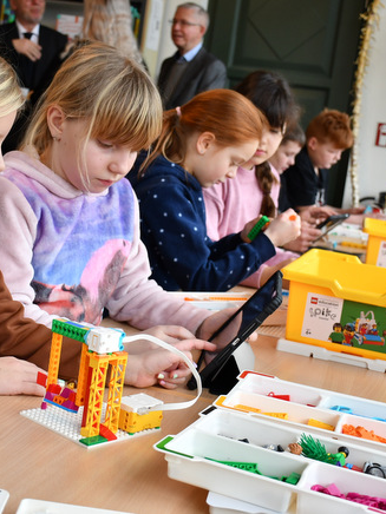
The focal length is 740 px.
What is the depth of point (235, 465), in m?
0.839
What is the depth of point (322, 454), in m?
0.893
